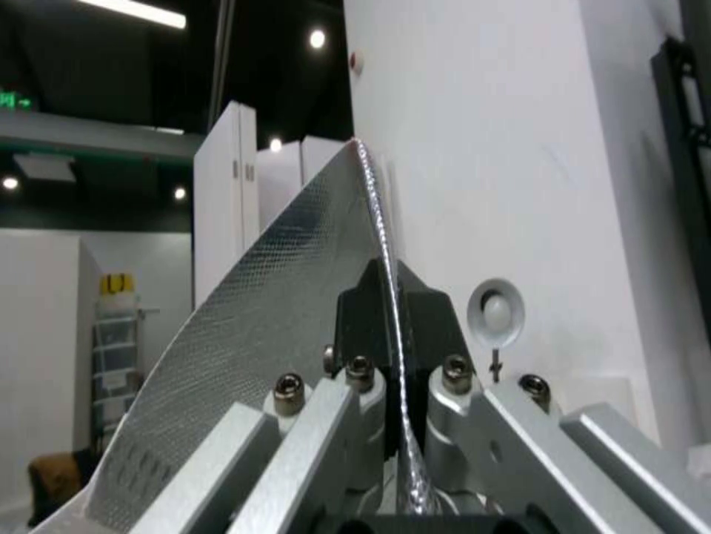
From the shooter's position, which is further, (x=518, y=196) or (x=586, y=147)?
(x=518, y=196)

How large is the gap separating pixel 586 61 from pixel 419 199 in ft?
2.271

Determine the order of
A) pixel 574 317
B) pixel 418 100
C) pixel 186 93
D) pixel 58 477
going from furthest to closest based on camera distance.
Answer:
pixel 186 93, pixel 58 477, pixel 418 100, pixel 574 317

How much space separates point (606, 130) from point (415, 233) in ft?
2.440

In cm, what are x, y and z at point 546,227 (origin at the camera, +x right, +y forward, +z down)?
(51.2, 97.9, -8.5)

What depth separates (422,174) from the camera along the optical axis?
1467 millimetres

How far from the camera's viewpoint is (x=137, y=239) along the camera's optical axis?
5.077 m

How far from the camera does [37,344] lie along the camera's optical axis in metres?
2.622

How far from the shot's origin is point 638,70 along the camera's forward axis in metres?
0.975

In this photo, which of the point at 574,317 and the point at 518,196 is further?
the point at 518,196

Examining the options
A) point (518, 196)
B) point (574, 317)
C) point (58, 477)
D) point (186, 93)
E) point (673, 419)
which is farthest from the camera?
point (186, 93)

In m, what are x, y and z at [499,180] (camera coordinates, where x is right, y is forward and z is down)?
(0.441, 1.123, -0.206)

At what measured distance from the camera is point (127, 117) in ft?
12.565

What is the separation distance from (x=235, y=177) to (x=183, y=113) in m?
3.363

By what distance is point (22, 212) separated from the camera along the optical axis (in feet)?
14.846

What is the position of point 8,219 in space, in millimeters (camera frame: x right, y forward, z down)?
(-4360, 4443, -468)

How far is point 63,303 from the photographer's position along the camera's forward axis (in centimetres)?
274.3

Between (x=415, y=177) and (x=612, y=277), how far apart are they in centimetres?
81.7

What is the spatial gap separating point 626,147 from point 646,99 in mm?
173

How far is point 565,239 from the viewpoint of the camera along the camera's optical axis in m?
0.931

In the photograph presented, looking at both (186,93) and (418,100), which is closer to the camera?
(418,100)

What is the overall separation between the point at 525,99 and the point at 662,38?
1.347 ft

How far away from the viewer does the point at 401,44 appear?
5.309ft
